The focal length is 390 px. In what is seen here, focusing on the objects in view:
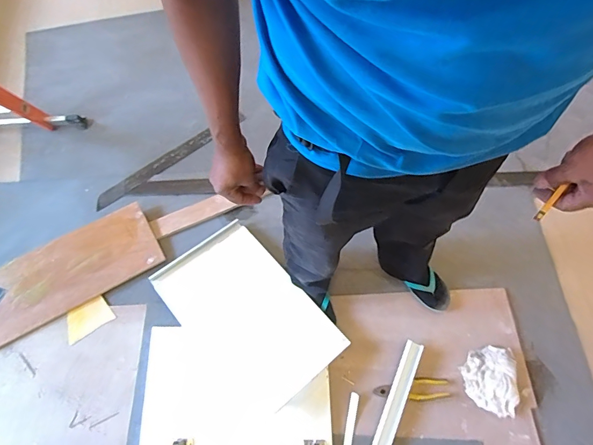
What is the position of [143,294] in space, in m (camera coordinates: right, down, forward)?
(-0.491, 0.231, 1.211)

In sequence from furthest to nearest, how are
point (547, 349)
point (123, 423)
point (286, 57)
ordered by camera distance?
point (547, 349), point (123, 423), point (286, 57)

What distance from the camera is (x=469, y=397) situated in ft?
3.820

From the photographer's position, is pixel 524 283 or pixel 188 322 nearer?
pixel 188 322

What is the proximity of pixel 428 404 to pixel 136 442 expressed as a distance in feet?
2.704

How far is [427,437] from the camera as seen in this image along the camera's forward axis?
3.665 feet

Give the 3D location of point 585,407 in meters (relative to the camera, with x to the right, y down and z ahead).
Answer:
(0.781, 0.505, 1.152)

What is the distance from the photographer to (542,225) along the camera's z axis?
1.389m

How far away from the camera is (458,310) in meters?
1.244

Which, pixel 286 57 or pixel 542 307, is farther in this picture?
pixel 542 307

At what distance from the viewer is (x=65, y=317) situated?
1.179 meters

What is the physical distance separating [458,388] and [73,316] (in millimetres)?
1179

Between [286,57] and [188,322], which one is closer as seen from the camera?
[286,57]

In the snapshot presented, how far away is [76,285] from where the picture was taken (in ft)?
3.954

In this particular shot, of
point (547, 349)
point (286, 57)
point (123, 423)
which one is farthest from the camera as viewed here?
point (547, 349)

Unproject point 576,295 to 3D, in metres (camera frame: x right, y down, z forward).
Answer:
(0.881, 0.233, 1.341)

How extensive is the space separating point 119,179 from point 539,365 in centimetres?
146.6

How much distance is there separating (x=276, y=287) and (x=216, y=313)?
0.197m

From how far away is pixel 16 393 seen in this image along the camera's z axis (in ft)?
3.620

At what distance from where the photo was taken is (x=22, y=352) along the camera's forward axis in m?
1.133

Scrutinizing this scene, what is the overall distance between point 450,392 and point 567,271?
57.2 cm

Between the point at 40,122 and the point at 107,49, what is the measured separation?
1.583ft

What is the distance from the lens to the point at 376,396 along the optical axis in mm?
1138
